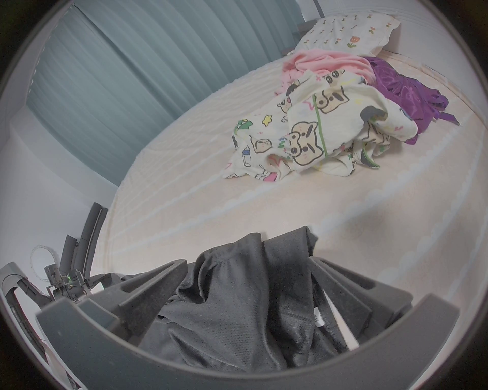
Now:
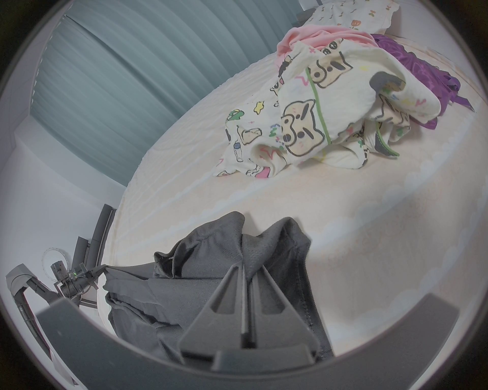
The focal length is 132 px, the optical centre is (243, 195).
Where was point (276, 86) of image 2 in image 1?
[283, 103]
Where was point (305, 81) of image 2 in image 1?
[311, 106]
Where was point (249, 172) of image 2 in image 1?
[258, 175]
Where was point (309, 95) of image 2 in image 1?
[314, 118]
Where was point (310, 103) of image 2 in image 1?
[314, 124]
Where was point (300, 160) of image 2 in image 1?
[302, 168]
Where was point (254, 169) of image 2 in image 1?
[262, 173]
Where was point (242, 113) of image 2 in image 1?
[251, 123]
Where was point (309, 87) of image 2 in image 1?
[314, 111]
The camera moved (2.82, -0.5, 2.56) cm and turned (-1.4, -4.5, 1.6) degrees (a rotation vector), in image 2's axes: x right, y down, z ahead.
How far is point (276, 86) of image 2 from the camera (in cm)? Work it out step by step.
Match in image 1: (283, 103)
Lens distortion: too large to triangulate
Estimated depth ≈ 14.7 cm
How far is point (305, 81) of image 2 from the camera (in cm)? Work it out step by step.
Match in image 1: (311, 106)
Lens distortion: too large to triangulate
Estimated depth ≈ 8.6 cm
